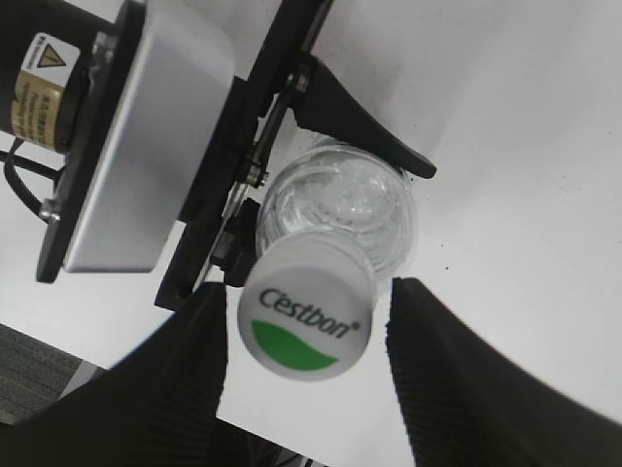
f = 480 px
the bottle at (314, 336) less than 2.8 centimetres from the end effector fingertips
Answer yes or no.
Yes.

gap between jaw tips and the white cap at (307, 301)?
14 millimetres.

